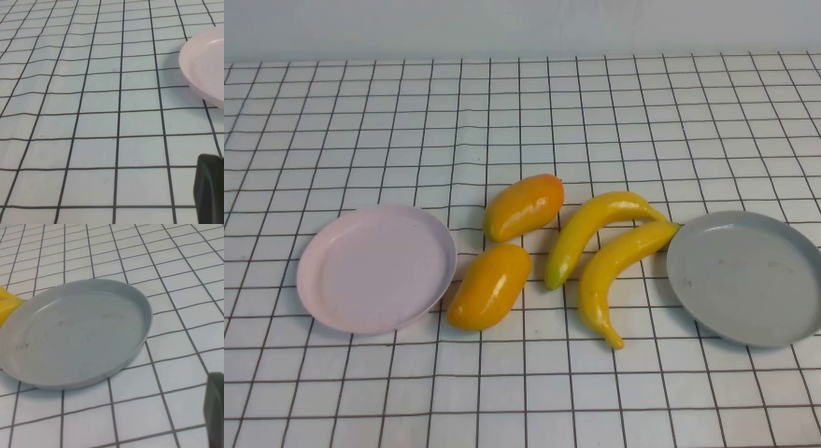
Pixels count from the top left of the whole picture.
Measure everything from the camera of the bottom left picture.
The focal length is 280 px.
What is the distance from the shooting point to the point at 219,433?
71 mm

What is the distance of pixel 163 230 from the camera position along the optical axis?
544 millimetres

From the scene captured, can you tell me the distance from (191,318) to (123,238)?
0.910 feet

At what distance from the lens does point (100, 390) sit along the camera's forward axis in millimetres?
288

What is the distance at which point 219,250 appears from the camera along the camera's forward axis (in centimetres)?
45.1

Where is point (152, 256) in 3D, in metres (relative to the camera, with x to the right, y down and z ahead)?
(0.067, -0.133, 0.479)

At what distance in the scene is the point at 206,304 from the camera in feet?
1.172

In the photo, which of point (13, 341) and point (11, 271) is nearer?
point (13, 341)

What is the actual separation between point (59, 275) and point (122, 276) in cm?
11.4

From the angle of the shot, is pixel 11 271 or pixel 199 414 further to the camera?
pixel 11 271

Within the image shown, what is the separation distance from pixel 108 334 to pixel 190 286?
0.142 metres

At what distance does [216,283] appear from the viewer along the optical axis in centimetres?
38.6

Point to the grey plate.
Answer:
[74,331]

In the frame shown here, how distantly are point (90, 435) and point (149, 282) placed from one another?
249 mm

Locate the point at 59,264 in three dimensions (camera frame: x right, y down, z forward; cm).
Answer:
(-9.4, -12.9, 52.1)

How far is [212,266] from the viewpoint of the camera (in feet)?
1.381

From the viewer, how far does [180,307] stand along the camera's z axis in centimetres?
36.3

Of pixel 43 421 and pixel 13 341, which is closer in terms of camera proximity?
pixel 43 421
